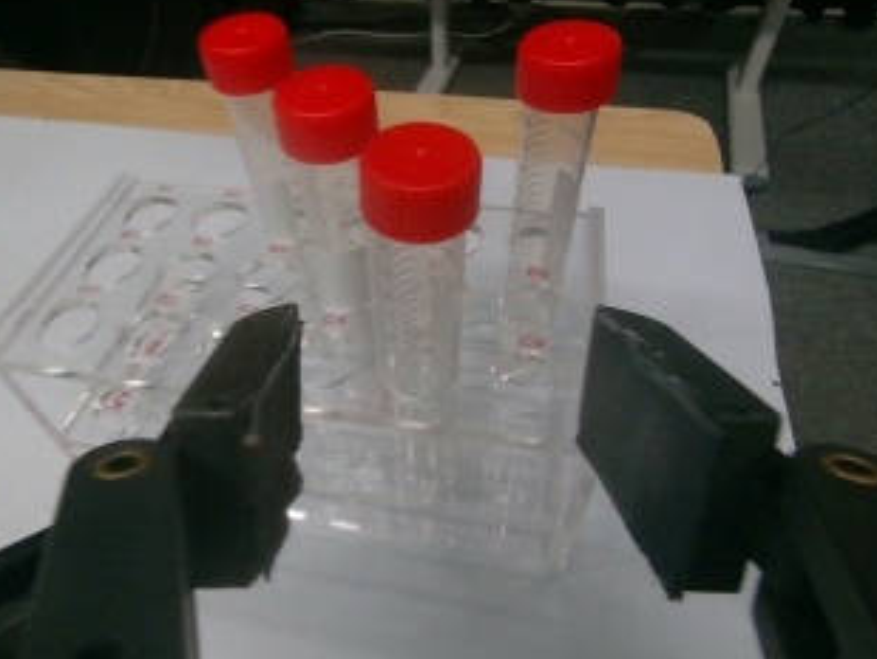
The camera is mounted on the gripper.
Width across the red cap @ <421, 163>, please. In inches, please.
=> 0.8
